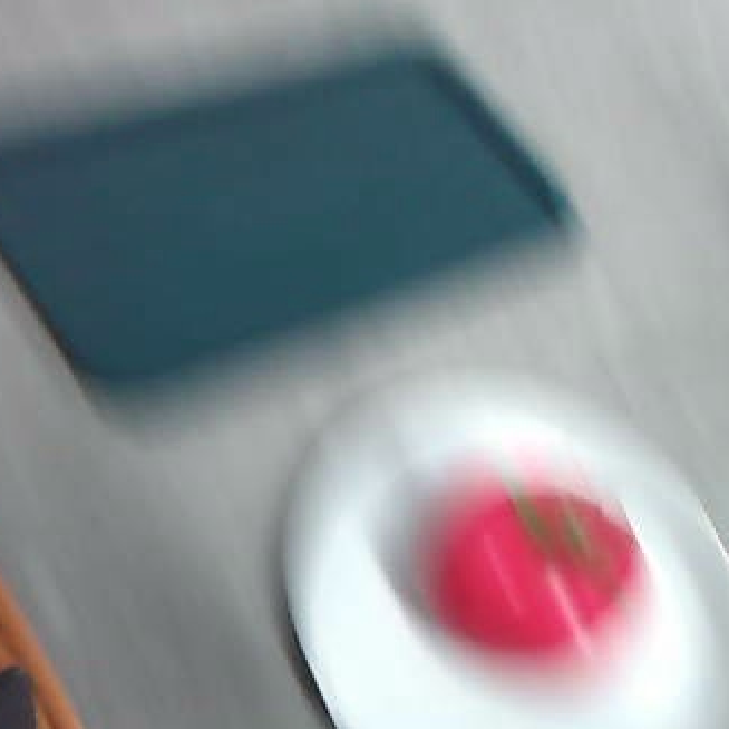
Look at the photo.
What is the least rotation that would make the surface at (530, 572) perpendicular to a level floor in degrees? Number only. 78
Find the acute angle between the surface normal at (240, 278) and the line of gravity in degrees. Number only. 1
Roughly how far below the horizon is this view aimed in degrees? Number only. 53
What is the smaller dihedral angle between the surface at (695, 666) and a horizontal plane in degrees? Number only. 29
